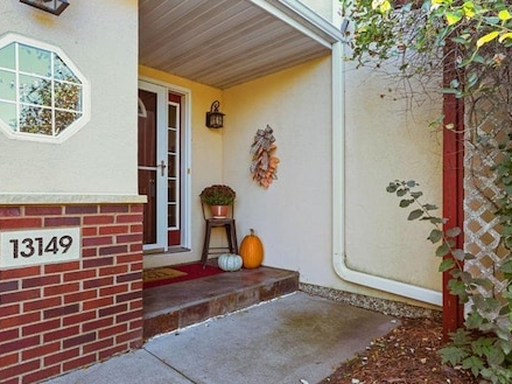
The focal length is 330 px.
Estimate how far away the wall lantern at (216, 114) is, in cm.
439.5
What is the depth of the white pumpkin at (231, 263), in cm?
383.4
